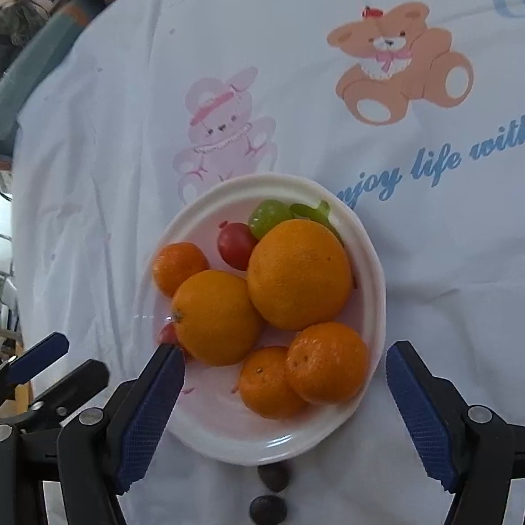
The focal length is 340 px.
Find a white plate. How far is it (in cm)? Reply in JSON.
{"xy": [210, 419], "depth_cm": 21.8}
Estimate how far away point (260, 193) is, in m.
0.24
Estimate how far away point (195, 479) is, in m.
0.21
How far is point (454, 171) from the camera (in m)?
0.18
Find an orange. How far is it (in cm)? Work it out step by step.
Position in the image: (299, 268)
Edges: (249, 290), (347, 257)
Span in the image = √((347 - 249)² + (290 - 257)²) = 103 px
Actual span ≈ 5.7 cm
Distance from the camera = focal length · actual span / span in the image = 340 · 5.7 / 103 = 18.8 cm
